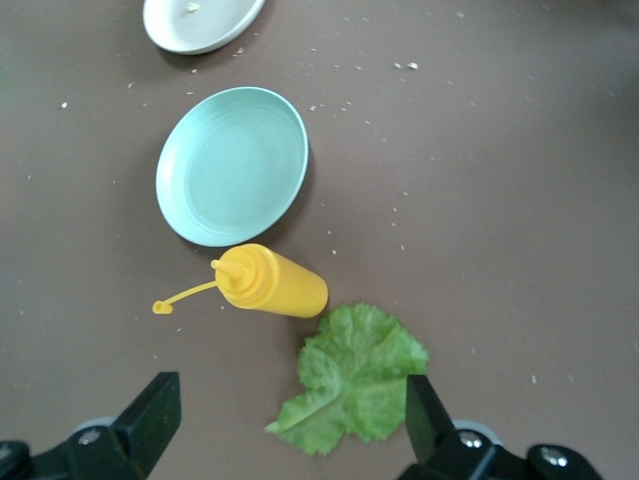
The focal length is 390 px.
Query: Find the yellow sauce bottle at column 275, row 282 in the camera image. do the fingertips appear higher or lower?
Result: lower
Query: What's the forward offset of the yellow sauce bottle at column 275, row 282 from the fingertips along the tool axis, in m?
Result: 0.113 meters
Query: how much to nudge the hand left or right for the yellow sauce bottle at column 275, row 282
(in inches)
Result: 0.8 inches to the left
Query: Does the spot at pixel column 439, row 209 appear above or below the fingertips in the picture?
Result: above
